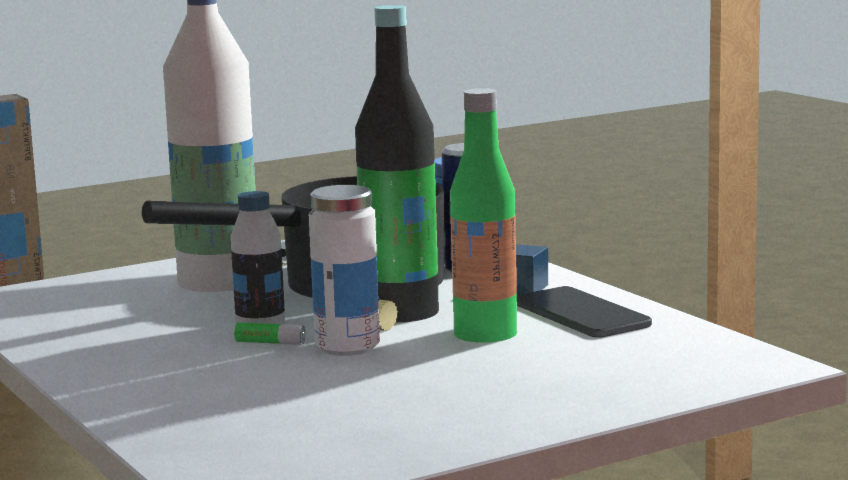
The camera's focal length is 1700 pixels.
From the bottle at <207, 140> to the battery at <270, 333> it is 0.25 metres.
The distance from the camera to the bottle at <207, 140> comes out to 1.74 metres.
From the lens, the battery at <270, 333> is about 1.59 metres away.
